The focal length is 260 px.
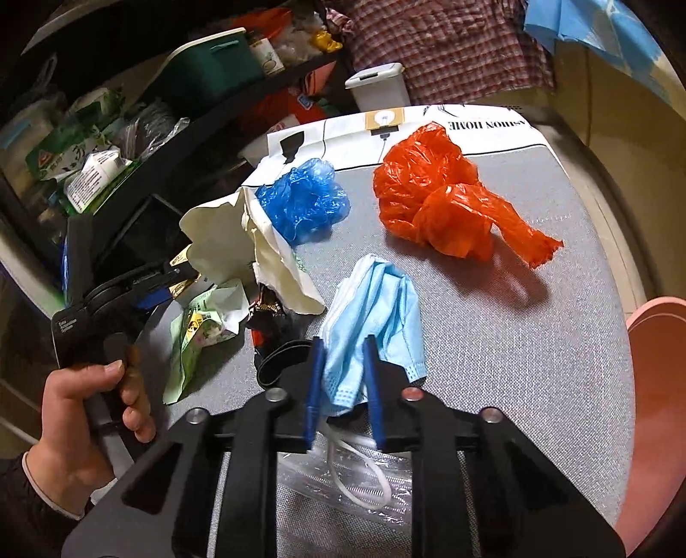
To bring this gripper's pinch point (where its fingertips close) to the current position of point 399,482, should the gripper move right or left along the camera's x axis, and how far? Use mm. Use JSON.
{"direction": "right", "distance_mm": 27}

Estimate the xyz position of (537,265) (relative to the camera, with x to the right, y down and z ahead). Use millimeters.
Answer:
(97, -8, 105)

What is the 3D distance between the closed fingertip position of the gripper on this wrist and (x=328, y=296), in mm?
69

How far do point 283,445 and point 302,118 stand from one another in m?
0.821

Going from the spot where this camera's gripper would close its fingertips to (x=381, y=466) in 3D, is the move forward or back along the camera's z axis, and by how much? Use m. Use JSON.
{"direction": "back", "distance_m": 0.021}

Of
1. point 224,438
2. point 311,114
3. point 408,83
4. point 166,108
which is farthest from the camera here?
point 408,83

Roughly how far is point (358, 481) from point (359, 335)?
7.9 cm

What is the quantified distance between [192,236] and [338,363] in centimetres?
15.4

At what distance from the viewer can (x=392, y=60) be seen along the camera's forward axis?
0.747 metres

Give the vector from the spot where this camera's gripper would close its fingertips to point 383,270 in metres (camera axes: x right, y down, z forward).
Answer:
(0.022, -0.043, 0.018)

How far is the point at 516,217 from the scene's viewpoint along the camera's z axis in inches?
4.16

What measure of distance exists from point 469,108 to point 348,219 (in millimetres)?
253

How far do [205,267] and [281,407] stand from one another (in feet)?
0.574

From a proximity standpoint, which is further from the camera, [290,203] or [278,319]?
[290,203]

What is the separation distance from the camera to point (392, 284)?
0.472 feet

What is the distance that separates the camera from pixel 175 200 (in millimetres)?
456

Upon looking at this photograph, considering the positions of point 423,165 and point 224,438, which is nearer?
point 224,438

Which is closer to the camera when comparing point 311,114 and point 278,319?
point 278,319

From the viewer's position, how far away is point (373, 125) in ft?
1.069

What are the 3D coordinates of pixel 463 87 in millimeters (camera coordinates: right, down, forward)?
(472, -758, 741)

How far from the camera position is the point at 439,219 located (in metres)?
0.142

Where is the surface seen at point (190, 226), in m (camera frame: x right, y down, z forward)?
(-0.116, -0.041, 0.173)

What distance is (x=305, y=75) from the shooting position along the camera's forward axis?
615 mm

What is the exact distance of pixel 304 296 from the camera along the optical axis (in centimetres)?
16.5

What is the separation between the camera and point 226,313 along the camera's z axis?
198 millimetres

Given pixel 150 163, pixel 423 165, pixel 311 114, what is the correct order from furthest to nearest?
pixel 311 114, pixel 150 163, pixel 423 165

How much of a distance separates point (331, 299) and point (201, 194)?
0.505 metres
